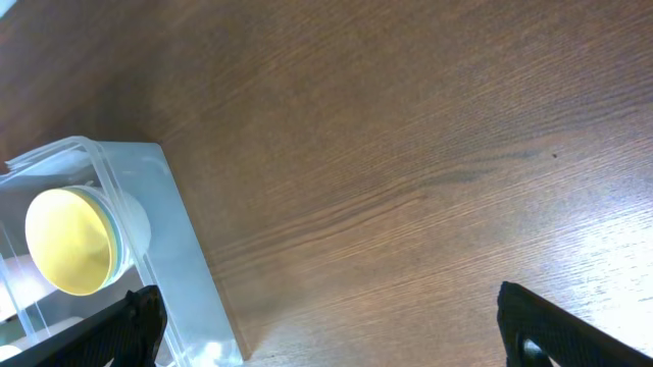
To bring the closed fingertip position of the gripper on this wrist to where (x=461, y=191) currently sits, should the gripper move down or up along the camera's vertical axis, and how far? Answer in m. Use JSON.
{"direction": "up", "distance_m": 0.027}

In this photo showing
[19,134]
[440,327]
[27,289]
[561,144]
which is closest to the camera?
[561,144]

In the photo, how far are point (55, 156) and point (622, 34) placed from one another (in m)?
0.505

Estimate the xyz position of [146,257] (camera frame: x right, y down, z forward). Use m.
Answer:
(-0.167, 0.071, 0.310)

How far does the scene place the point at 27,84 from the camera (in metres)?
0.431

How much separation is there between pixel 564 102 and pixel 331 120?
198mm

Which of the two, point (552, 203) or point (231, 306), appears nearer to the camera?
point (552, 203)

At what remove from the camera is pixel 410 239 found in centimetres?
32.2

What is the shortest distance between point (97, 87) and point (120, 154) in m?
0.141

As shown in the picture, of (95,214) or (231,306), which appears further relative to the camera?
(231,306)

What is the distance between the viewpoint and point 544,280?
294 mm

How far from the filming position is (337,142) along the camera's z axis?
1.071 feet

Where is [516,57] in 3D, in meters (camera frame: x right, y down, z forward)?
(0.160, -0.103, 0.272)

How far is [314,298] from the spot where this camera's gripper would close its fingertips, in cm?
28.3

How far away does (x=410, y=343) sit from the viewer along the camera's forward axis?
340mm

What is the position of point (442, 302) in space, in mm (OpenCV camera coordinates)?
(116, 118, 323)

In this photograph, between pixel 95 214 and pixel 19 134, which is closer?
pixel 95 214

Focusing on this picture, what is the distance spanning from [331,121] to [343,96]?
27 millimetres

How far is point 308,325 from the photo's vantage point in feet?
1.213

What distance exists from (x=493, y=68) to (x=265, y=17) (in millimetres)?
217

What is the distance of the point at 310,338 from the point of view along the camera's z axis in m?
0.372

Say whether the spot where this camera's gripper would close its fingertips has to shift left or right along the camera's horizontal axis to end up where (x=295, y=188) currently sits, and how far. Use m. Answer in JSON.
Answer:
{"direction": "left", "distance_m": 0.029}

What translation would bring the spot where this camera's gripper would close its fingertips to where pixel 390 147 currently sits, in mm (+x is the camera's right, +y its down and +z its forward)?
(63, -68, 218)

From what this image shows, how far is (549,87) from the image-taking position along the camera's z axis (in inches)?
10.60

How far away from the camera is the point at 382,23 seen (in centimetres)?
29.7

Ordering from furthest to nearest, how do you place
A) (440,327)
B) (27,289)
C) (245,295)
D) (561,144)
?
(27,289)
(245,295)
(440,327)
(561,144)
